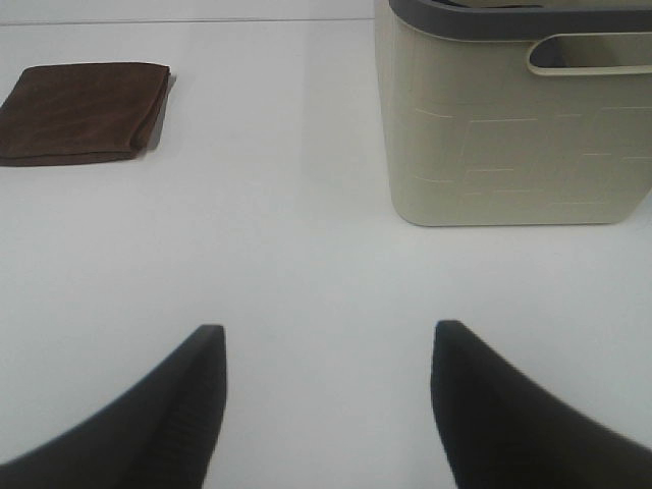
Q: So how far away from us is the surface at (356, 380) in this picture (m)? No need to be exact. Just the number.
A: 0.37
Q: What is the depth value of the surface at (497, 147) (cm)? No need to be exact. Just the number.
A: 38
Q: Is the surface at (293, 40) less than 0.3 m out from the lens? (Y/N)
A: N
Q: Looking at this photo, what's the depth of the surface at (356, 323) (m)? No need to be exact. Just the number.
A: 0.40
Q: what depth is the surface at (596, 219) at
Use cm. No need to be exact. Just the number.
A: 45
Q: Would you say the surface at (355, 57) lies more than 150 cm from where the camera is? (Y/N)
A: N
